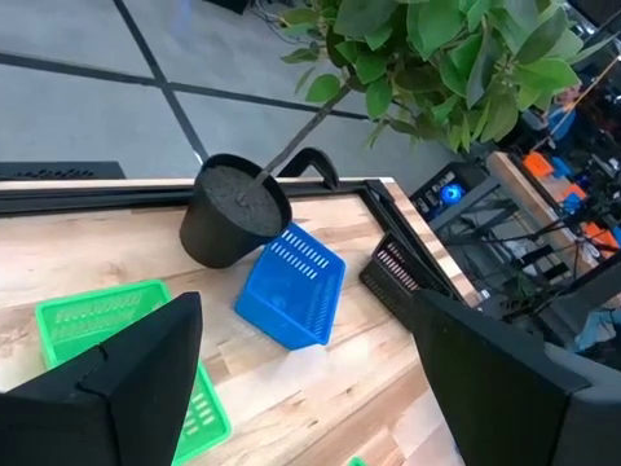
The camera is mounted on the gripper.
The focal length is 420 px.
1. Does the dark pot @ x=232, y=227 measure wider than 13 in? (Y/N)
N
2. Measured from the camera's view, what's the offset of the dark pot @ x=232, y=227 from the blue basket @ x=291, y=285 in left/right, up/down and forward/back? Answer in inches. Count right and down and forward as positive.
-3, -3, -5
